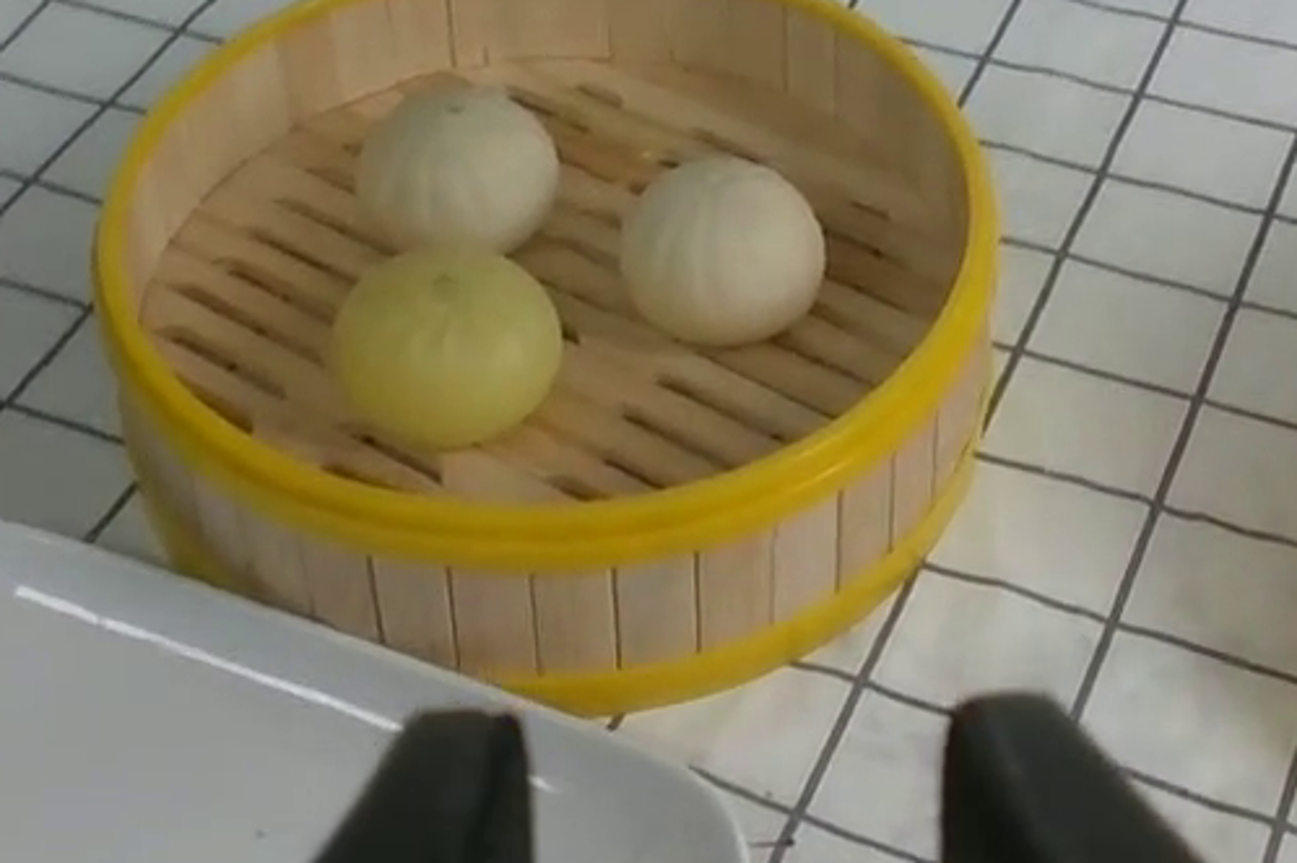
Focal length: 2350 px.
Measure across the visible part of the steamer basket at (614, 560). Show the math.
Actual span ~ 22.9 cm
Opposite edges: (122, 159), (975, 444)
Span in pixels = sqrt((975 - 122)**2 + (444 - 159)**2) = 899 px
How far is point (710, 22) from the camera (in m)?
0.664
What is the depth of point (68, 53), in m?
0.754
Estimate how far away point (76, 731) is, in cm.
53.9
